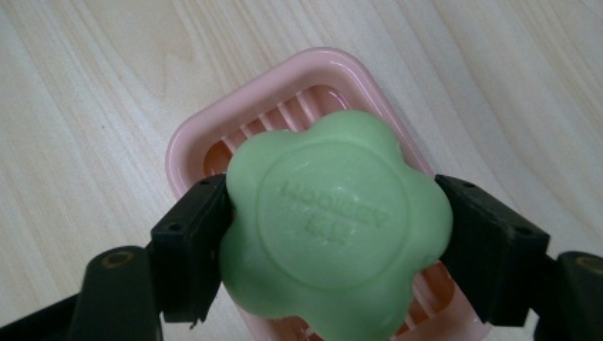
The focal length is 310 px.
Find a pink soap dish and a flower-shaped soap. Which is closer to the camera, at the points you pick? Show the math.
Pink soap dish: pixel (319, 84), depth ≈ 11.9 cm
Flower-shaped soap: pixel (342, 225), depth ≈ 7.1 cm
Compare the depths: 7.1 < 11.9
Closer to the camera: flower-shaped soap
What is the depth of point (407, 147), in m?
0.11
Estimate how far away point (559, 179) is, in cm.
13.7
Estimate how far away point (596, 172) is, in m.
0.14
